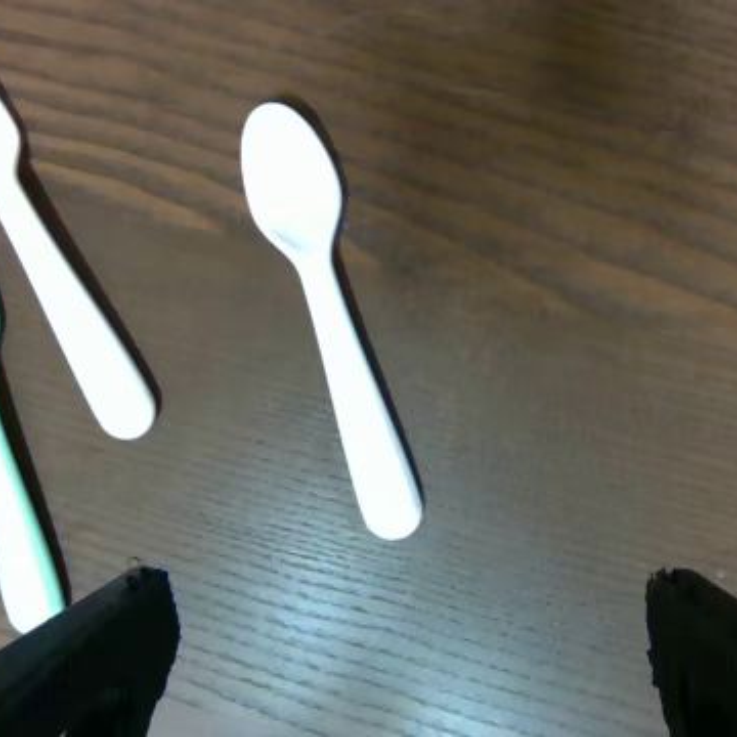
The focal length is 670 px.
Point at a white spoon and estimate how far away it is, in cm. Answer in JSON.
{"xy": [291, 181], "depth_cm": 23.5}
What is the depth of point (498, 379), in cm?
24.5
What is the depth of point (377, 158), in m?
0.242
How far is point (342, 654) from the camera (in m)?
0.254
